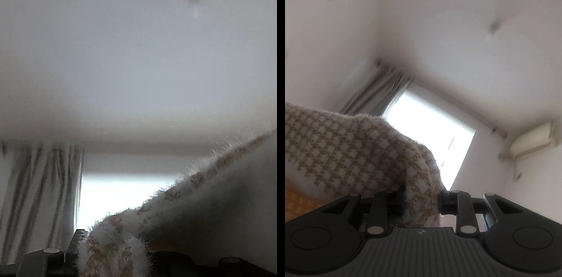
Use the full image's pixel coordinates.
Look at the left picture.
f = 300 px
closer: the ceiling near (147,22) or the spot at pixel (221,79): the ceiling near (147,22)
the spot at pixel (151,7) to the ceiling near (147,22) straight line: 0.10 m
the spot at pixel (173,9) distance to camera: 1.57 m
